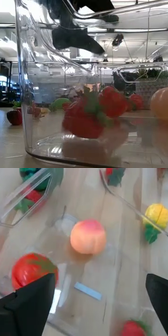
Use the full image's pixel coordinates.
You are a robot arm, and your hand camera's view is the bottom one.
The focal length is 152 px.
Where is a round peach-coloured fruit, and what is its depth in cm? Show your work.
Pixel: (88, 236)
Edge pixels: (70, 237), (106, 237)
Apparent size = 106 - 70 = 36 px
Physical size ≈ 5.2 cm
Depth = focal length × physical size / apparent size = 152 × 5.2 / 36 = 22.0 cm
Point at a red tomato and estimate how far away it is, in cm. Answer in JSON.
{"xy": [32, 269], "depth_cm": 16.7}
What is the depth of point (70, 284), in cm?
22.2
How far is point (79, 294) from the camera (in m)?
0.221
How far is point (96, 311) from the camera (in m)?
0.222
